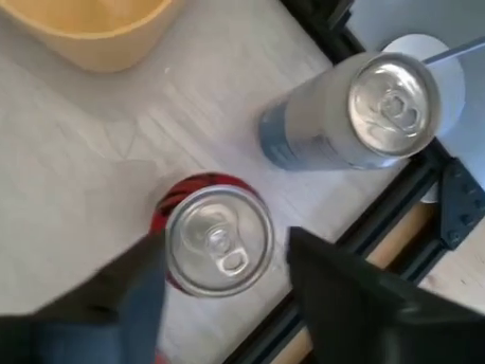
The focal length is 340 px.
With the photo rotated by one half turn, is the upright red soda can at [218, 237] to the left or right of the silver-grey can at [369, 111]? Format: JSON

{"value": "right"}

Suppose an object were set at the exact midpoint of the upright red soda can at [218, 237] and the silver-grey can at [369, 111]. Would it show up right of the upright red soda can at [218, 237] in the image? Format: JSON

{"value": "yes"}

